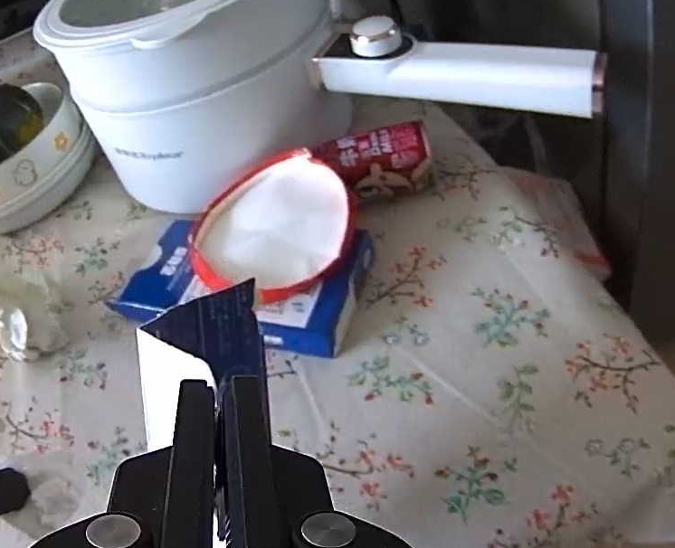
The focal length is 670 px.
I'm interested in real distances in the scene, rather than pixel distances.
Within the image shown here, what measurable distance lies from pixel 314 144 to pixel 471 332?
0.189 meters

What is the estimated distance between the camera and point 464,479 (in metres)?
0.328

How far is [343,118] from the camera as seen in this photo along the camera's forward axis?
20.23 inches

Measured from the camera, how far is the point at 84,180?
1.938 feet

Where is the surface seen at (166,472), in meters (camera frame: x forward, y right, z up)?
(0.080, -0.021, -0.025)

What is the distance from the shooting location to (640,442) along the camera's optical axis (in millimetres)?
316

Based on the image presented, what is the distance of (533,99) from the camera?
15.78 inches

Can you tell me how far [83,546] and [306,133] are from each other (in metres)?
0.436

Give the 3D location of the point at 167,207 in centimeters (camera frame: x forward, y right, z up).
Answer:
(50.5, -13.0, 5.1)

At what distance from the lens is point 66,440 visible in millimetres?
394

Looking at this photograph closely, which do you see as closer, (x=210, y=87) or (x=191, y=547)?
(x=191, y=547)

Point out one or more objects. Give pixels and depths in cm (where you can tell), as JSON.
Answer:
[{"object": "red can", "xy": [381, 157], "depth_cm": 45.4}, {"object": "flat white paper sheet", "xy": [166, 392]}]

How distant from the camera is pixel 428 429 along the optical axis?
35.3cm

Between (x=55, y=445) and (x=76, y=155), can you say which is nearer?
(x=55, y=445)

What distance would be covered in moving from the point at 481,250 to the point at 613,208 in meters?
0.206

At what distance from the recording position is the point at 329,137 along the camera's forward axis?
0.500 metres

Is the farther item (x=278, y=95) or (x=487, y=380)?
(x=278, y=95)

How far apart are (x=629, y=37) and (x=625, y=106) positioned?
6.2 centimetres
